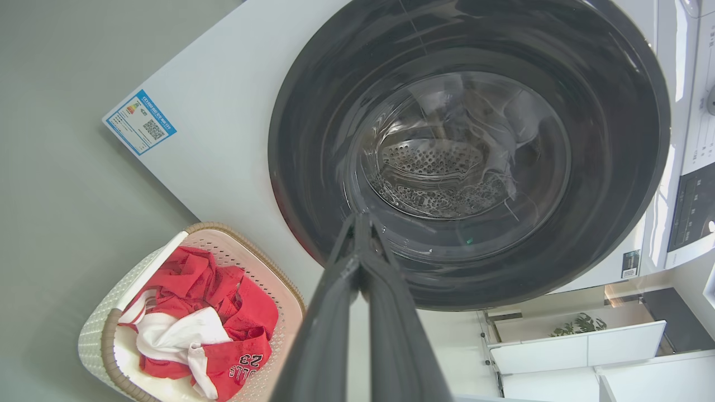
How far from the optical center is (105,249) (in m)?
0.40

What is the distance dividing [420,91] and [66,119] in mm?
530

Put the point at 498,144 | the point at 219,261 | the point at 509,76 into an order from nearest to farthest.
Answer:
the point at 509,76 → the point at 498,144 → the point at 219,261

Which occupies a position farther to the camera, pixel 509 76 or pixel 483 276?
pixel 483 276

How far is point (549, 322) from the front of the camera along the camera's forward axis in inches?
132.65

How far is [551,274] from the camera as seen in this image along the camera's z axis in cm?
40.6

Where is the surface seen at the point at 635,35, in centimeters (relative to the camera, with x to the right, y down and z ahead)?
(23.9, -15.2, 21.4)

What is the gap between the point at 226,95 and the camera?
1.109ft

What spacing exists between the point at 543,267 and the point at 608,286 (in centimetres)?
13.7

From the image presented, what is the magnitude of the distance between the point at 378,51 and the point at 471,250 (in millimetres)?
336

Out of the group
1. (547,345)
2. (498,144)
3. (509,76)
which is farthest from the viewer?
(547,345)

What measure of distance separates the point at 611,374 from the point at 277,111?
4.20m

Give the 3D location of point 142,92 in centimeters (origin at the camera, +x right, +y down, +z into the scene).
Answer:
(-29.4, -16.3, 35.7)

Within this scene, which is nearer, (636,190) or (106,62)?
(636,190)

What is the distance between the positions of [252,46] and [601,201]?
0.45 m

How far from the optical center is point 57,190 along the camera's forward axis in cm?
36.5

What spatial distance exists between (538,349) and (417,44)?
12.067 ft

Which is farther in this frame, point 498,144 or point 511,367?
point 511,367

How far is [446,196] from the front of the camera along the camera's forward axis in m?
0.42

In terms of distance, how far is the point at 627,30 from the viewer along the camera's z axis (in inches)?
8.42

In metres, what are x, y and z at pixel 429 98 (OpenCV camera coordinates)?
(0.087, -0.137, 0.324)

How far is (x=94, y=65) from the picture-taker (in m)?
0.44

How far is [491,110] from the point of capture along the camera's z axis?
323mm
